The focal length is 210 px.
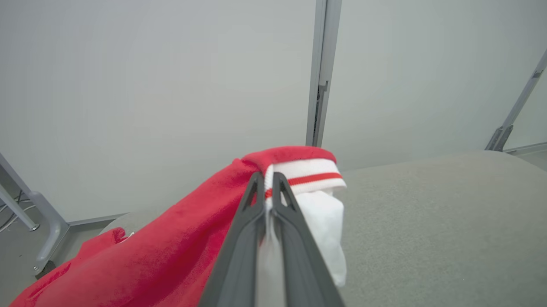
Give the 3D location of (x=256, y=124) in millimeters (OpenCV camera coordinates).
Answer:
(-59, -102, 737)

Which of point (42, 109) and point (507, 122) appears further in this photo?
point (507, 122)

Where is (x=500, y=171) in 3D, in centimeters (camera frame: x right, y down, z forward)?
(61.0, 4.8, 54.0)

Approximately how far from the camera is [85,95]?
56.2 centimetres

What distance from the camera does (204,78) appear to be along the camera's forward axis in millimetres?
619

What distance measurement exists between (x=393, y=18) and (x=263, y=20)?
1.346ft

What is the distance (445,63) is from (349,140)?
1.478 feet

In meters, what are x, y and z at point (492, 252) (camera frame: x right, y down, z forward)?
(0.360, 0.163, 0.323)

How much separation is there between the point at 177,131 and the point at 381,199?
60.9cm

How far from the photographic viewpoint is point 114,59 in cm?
54.1

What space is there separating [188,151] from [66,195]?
1.463 feet

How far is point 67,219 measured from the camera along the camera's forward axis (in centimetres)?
74.0

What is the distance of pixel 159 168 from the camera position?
0.731 metres

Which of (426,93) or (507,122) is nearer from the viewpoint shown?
(426,93)

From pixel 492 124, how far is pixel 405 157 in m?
0.531

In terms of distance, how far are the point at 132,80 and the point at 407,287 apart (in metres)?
0.749

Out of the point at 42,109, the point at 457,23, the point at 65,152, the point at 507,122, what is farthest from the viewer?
the point at 507,122

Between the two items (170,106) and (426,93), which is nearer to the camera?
(170,106)

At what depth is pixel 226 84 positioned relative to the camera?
64.5 centimetres

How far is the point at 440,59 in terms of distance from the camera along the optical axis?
0.774 m

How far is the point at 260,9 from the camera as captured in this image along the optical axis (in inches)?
22.35

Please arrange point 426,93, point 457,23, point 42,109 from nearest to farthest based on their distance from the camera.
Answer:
point 42,109, point 457,23, point 426,93

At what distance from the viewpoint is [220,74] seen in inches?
24.61
